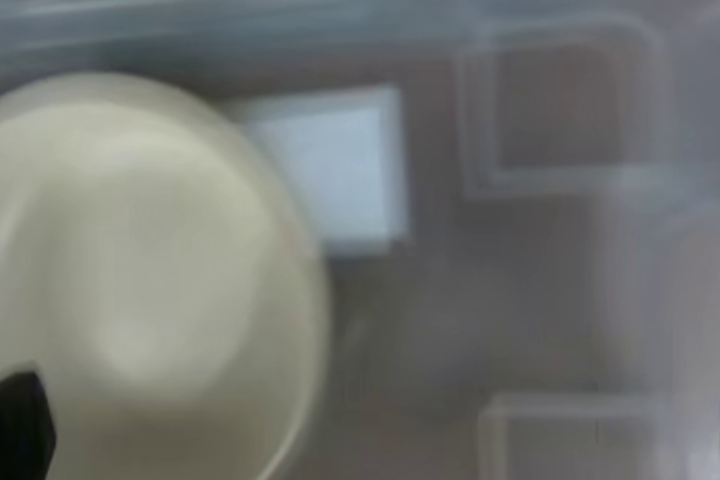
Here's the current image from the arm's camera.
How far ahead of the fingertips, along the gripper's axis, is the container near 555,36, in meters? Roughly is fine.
0.23 meters
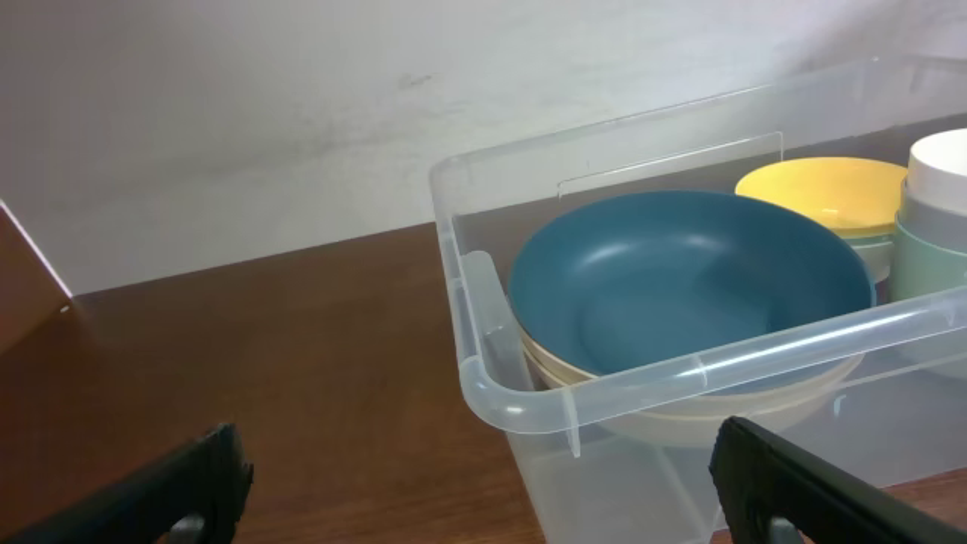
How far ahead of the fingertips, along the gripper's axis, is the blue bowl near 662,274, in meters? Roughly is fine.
0.26 meters
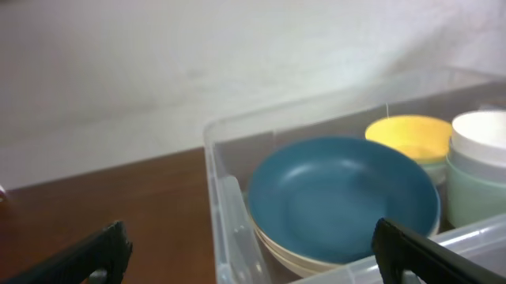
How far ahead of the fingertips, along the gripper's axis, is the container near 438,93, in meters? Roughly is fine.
0.33 meters
